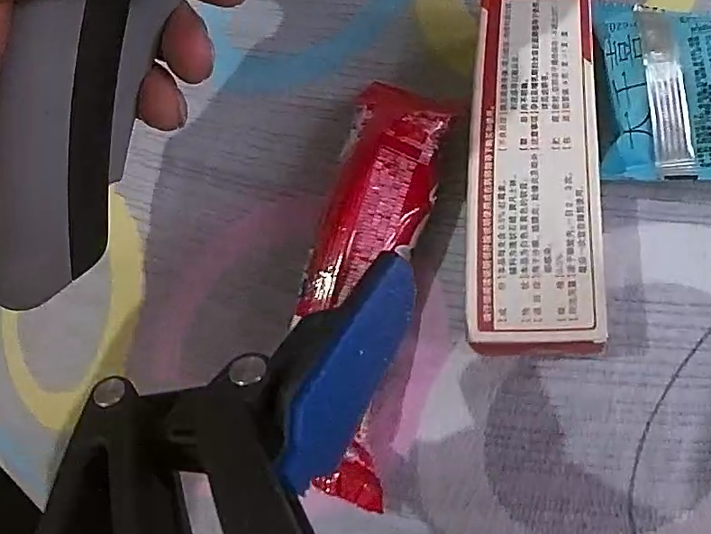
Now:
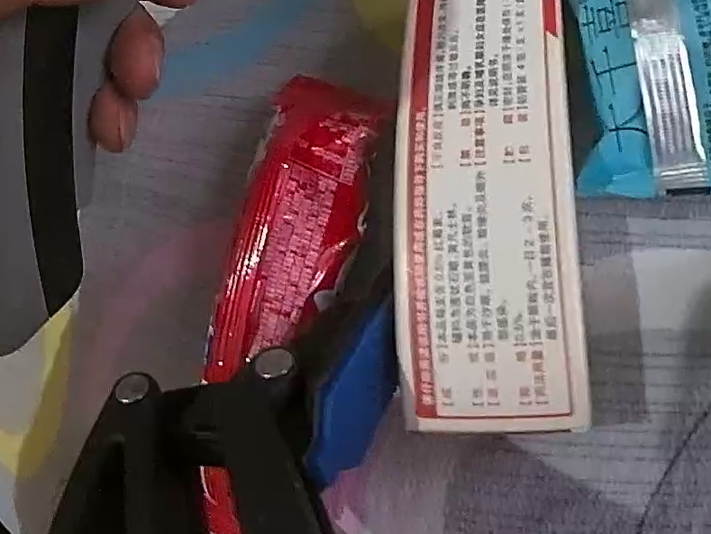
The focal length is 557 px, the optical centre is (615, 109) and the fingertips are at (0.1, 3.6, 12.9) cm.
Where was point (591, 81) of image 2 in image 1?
[612, 96]
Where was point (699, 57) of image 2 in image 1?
[692, 81]
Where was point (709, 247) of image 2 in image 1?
[697, 222]
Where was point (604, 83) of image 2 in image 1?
[621, 97]
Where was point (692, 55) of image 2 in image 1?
[687, 79]
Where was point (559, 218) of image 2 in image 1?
[590, 190]
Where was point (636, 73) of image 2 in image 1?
[646, 91]
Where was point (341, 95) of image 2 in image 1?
[415, 98]
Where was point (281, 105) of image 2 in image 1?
[366, 104]
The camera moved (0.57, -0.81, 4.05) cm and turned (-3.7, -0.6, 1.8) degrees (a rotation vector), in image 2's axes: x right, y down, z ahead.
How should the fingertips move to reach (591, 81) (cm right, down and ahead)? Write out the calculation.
Match in image 1: (612, 96)
Lens distortion: small
Without the rotation = (612, 96) rotated by (3.7, 0.6, -1.8) degrees = (617, 60)
Parallax in x = 617 - 591 = 26 px
Pixels from centre = 617 - 615 = 2 px
Depth = (focal length × move right - pixels from centre × move ahead) / parallax = (557 × 0.57 - 2 × 4.05) / 26 = (317.49 - 8.1) / 26 = 309.39 / 26 = 11.9 cm
Right of the camera = (x - centre x) × depth / focal length = (591 - 615) × 11.9 / 557 = -0.5 cm
Down from the camera = (y - centre y) × depth / focal length = (81 - 109) × 11.9 / 557 = -0.6 cm
From the fingertips = (right, down, depth) - fingertips = (-0.5, -0.6, 11.9) - (0.1, 3.6, 12.9) = (-0.6, -4.2, -1.0) cm
Would the fingertips close on that exact spot? no
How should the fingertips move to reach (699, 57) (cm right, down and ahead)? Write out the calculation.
Match in image 1: (692, 81)
Lens distortion: small
Without the rotation = (692, 81) rotated by (3.7, 0.6, -1.8) degrees = (697, 42)
Parallax in y = 42 - 57 = -15 px
Pixels from centre = 42 - 109 = -67 px
Depth = (focal length × move down - pixels from centre × move ahead) / parallax = (557 × (-0.81) - (-67) × 4.05) / (-15) = (-451.17 - (-271.35)) / (-15) = -179.82 / (-15) = 12.0 cm
Right of the camera = (x - centre x) × depth / focal length = (699 - 615) × 12.0 / 557 = 1.8 cm
Down from the camera = (y - centre y) × depth / focal length = (57 - 109) × 12.0 / 557 = -1.1 cm
From the fingertips = (right, down, depth) - fingertips = (1.8, -1.1, 12.0) - (0.1, 3.6, 12.9) = (1.7, -4.7, -0.9) cm
Would the fingertips close on that exact spot? no
